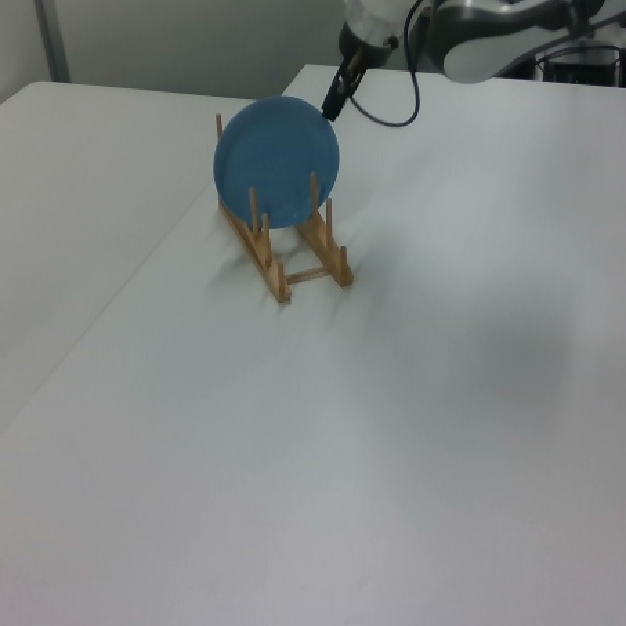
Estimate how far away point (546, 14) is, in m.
0.885
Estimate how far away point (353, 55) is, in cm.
109.8
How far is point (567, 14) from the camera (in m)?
0.882
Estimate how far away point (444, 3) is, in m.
0.947
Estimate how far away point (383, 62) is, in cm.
110.9
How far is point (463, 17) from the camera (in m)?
0.919
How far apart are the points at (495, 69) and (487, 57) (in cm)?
2.6
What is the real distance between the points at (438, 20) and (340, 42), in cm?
18.9
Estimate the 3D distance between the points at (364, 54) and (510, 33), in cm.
22.6
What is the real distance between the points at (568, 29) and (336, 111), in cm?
34.4
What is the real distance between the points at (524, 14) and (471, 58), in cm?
6.9
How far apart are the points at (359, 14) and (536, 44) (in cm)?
22.2
